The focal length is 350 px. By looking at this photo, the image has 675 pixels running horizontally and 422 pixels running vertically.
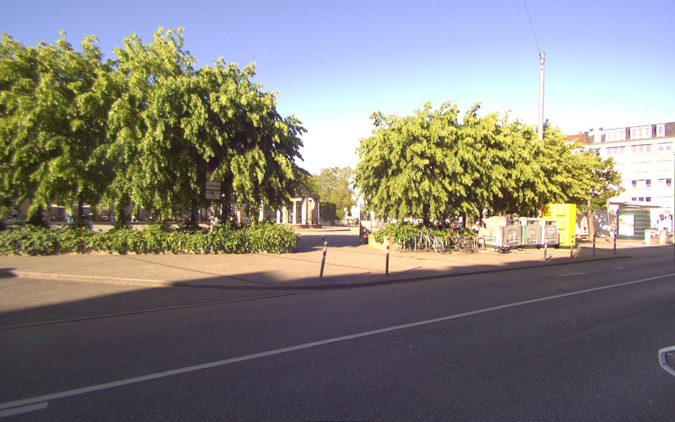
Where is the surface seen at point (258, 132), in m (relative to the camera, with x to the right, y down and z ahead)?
(-3.21, -3.04, 13.58)

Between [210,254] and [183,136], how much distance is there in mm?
4199

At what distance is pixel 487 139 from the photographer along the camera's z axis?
17.6 metres

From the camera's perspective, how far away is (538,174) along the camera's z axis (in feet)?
62.9

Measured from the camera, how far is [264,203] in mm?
14613

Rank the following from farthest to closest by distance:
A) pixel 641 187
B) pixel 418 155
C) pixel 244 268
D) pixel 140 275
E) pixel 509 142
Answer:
pixel 641 187 → pixel 509 142 → pixel 418 155 → pixel 244 268 → pixel 140 275

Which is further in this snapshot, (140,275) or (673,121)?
(673,121)

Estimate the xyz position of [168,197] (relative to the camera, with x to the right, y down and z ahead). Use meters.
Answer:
(-6.33, -0.59, 12.74)

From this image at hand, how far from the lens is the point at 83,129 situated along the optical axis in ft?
38.9

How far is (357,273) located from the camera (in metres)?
9.91

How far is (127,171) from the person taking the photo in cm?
1163

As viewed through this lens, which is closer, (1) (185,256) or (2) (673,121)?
(1) (185,256)

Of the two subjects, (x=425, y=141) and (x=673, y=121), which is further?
(x=673, y=121)

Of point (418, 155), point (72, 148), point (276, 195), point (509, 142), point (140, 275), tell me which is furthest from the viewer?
point (509, 142)

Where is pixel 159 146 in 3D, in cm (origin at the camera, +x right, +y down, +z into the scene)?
(-628, -225, 1202)

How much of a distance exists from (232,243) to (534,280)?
10329mm

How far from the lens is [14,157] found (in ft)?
37.1

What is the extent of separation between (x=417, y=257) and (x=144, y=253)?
997cm

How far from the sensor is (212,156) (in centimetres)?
1355

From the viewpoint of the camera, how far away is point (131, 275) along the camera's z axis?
8.39 m

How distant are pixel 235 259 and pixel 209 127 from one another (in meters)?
4.72

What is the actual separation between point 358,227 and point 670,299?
1342 centimetres

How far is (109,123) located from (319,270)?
8.24 meters
